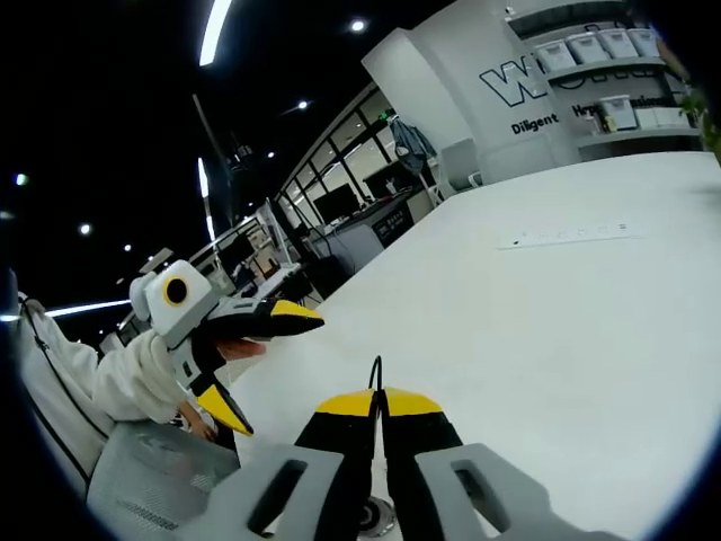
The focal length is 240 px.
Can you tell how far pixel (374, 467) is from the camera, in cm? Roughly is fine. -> 17 cm
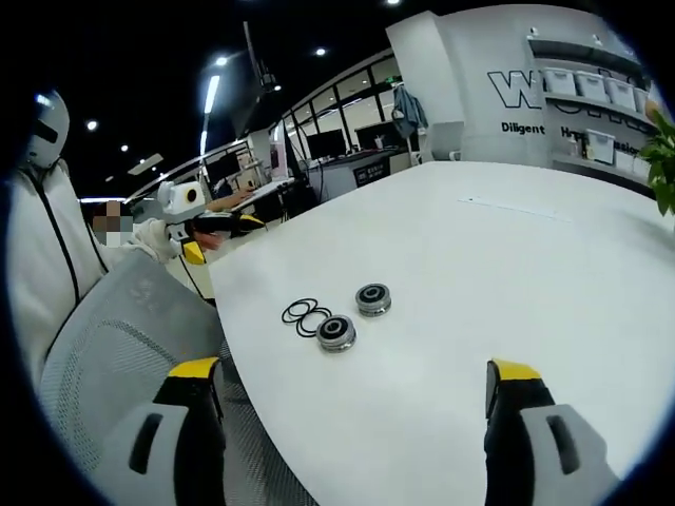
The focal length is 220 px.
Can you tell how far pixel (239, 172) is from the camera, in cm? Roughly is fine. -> 342 cm
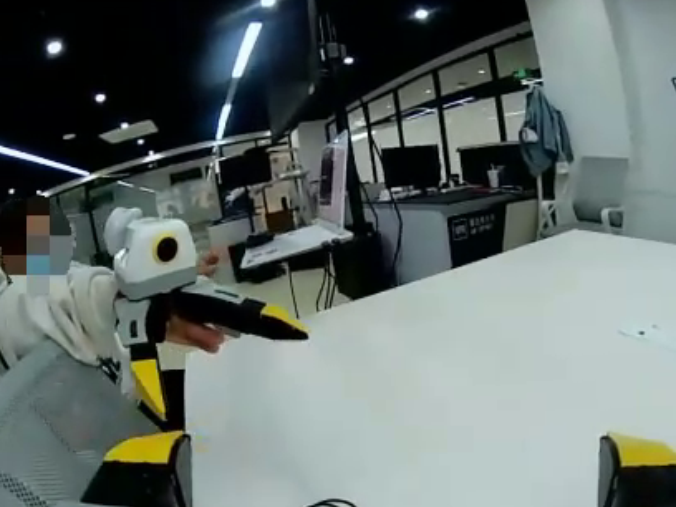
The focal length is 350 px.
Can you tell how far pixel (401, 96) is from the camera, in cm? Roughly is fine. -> 485 cm
